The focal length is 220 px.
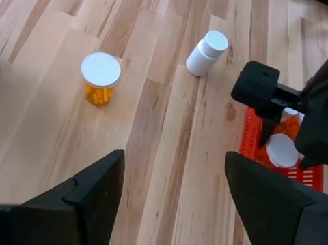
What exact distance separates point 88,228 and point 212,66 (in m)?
0.370

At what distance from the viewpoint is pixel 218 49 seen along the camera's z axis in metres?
0.316

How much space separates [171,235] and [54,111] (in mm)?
220

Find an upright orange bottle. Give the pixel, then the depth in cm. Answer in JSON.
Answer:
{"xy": [101, 76], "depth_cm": 25.1}

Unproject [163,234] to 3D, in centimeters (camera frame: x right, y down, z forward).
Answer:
(-0.1, 14.2, 27.6)

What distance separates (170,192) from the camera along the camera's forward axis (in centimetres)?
29.7

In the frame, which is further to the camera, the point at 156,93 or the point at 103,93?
the point at 156,93

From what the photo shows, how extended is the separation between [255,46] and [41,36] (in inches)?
15.10

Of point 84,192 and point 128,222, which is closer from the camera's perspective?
point 84,192

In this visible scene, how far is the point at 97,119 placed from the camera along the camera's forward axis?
0.300m

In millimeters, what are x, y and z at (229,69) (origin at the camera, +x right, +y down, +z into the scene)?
(118, -96, 404)

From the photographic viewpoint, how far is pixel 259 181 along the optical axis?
7.8 centimetres

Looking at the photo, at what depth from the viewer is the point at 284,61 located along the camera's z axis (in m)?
0.458

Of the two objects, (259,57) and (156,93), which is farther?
(259,57)

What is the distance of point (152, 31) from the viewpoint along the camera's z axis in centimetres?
38.0

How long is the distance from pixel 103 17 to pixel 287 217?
1.248ft

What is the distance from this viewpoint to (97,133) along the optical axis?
294mm

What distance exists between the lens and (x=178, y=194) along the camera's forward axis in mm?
299
